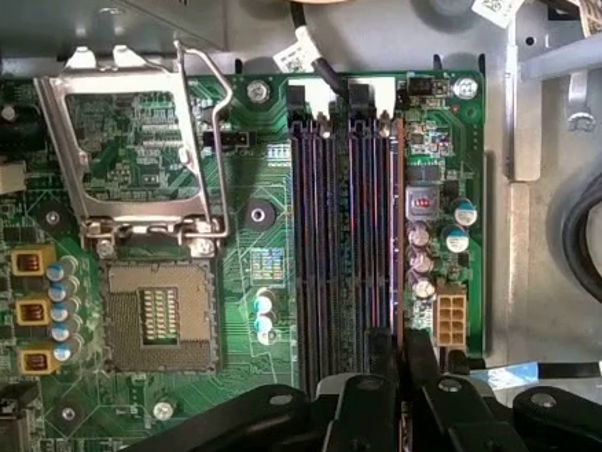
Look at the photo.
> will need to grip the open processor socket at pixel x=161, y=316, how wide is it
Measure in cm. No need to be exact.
4 cm.
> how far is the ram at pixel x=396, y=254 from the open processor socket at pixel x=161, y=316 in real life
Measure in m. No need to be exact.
0.09 m.
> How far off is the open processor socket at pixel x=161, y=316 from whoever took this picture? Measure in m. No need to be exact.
0.20 m.
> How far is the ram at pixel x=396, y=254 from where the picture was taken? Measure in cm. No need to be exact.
19 cm.
